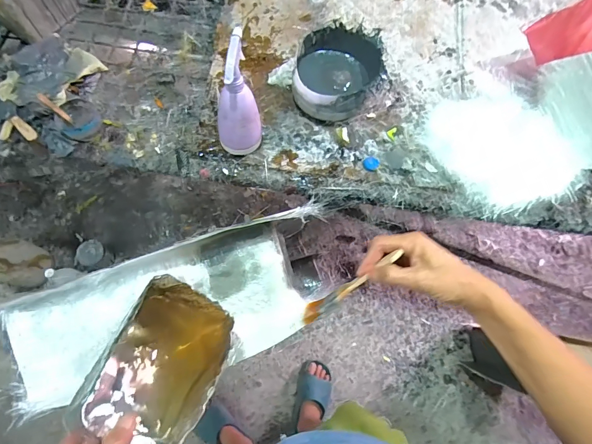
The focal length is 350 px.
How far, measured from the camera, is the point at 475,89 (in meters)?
0.783

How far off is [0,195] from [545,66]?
6.033 ft

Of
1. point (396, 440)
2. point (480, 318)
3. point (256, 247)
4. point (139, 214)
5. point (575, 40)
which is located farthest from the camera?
point (139, 214)

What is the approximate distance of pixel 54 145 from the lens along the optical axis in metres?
0.673

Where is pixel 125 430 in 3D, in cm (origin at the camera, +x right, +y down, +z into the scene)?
(-14.9, 18.2, 29.3)

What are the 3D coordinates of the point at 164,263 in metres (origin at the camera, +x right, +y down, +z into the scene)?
(-0.187, 0.058, 0.479)

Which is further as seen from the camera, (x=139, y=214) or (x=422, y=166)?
(x=139, y=214)

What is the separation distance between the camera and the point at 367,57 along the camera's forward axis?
0.724 metres

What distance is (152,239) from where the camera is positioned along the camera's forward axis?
1.362 m

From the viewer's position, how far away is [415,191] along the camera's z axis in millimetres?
715

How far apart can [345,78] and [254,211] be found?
30.50 inches

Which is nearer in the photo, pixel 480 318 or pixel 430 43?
pixel 480 318

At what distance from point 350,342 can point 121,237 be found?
99.3cm

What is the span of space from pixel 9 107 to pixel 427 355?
144.8 centimetres

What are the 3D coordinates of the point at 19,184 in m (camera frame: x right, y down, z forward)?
(-1.153, -0.156, 1.363)

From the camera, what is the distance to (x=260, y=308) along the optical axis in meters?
0.488

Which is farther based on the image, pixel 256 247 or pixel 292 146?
pixel 292 146

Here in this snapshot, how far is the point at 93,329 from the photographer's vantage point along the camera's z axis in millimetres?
500

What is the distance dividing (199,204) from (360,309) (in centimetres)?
76.0

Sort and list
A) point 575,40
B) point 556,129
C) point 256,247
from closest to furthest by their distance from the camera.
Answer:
point 256,247 < point 575,40 < point 556,129

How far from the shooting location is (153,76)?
2.517 feet

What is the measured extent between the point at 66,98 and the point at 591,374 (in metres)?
0.910

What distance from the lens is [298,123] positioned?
2.457 ft
